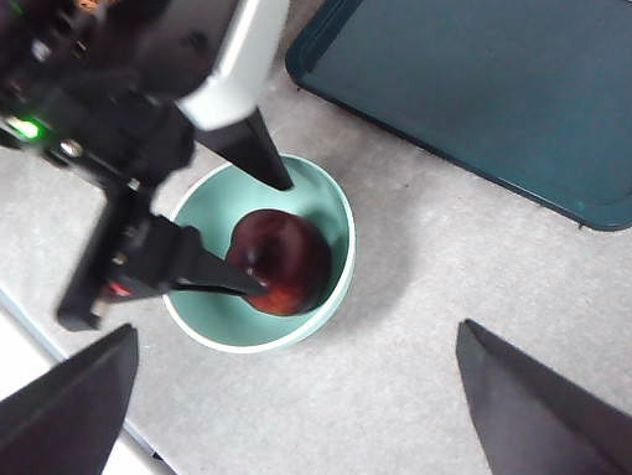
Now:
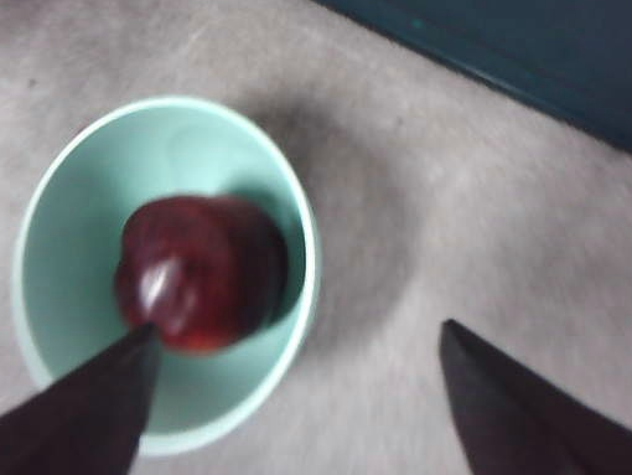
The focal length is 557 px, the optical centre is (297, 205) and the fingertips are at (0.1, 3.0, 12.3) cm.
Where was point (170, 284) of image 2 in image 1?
[264, 255]
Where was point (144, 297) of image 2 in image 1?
[247, 262]
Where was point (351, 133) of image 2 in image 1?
[374, 191]
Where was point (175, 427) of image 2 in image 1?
[252, 343]
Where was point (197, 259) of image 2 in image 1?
[283, 242]
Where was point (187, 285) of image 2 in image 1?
[275, 256]
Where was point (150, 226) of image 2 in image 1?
[253, 222]
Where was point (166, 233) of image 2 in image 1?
[263, 226]
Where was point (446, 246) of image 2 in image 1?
[433, 260]
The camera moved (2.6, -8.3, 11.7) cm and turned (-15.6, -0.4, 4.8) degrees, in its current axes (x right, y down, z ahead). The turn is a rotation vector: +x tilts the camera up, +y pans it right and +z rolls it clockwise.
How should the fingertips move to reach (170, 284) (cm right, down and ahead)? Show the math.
In image 1: (264, 255)
Lens distortion: small
Without the rotation = (264, 255) rotated by (15.6, 0.4, -4.8) degrees = (265, 105)
Parallax in y = 105 - 284 = -179 px
Pixels from centre = 105 - 205 = -100 px
Depth = (focal length * move down - pixels from centre * move ahead) / parallax = (557 * (-8.3) - (-100) * 11.7) / (-179) = (-4623.1 - (-1170)) / (-179) = -3453.1 / (-179) = 19.3 cm
Right of the camera = (x - centre x) * depth / focal length = (170 - 297) * 19.3 / 557 = -4.4 cm
Down from the camera = (y - centre y) * depth / focal length = (284 - 205) * 19.3 / 557 = 2.7 cm
From the fingertips = (right, down, depth) - fingertips = (-4.4, 2.7, 19.3) - (0.1, 3.0, 12.3) = (-4.5, -0.3, 7.0) cm
Would the fingertips close on that exact spot? no
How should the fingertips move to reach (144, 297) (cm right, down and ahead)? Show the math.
In image 1: (247, 262)
Lens distortion: small
Without the rotation = (247, 262) rotated by (15.6, 0.4, -4.8) degrees = (249, 113)
Parallax in y = 113 - 297 = -184 px
Pixels from centre = 113 - 205 = -92 px
Depth = (focal length * move down - pixels from centre * move ahead) / parallax = (557 * (-8.3) - (-92) * 11.7) / (-184) = (-4623.1 - (-1076.4)) / (-184) = -3546.7 / (-184) = 19.3 cm
Right of the camera = (x - centre x) * depth / focal length = (144 - 297) * 19.3 / 557 = -5.3 cm
Down from the camera = (y - centre y) * depth / focal length = (297 - 205) * 19.3 / 557 = 3.2 cm
From the fingertips = (right, down, depth) - fingertips = (-5.3, 3.2, 19.3) - (0.1, 3.0, 12.3) = (-5.4, 0.2, 7.0) cm
Would the fingertips close on that exact spot? no
